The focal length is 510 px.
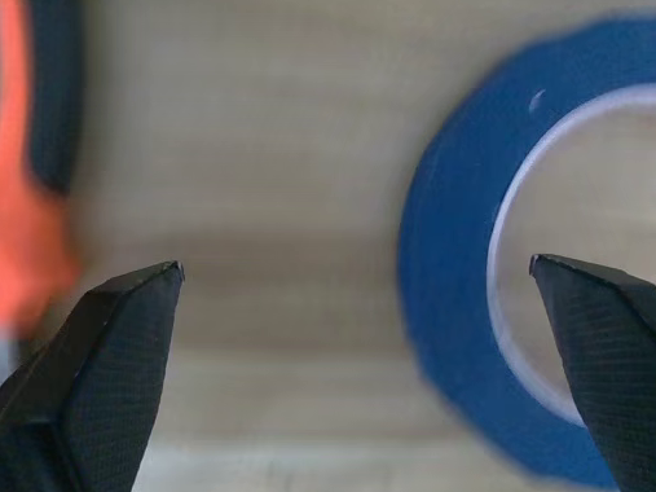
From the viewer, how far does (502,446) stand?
0.125 m

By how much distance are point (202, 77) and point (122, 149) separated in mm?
22

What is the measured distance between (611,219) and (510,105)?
42 mm

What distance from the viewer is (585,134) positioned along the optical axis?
12.5cm

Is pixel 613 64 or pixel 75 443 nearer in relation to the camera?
pixel 75 443

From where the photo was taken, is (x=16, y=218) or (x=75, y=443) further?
(x=16, y=218)

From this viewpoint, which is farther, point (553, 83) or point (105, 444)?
point (553, 83)

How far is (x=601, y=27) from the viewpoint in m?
0.119

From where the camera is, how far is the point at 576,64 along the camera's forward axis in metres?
0.119

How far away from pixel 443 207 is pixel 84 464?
0.282 ft

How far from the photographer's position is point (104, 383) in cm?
6.8

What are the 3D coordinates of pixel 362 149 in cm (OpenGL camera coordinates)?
(0.8, 2.1, -11.2)

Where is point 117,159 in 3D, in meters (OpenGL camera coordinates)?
(-0.043, 0.017, -0.101)

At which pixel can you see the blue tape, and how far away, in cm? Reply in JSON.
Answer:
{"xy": [488, 273], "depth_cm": 12.0}

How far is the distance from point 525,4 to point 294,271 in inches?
3.13

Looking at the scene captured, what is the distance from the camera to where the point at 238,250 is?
109mm

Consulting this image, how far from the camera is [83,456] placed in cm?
6.3

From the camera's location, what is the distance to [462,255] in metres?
0.119
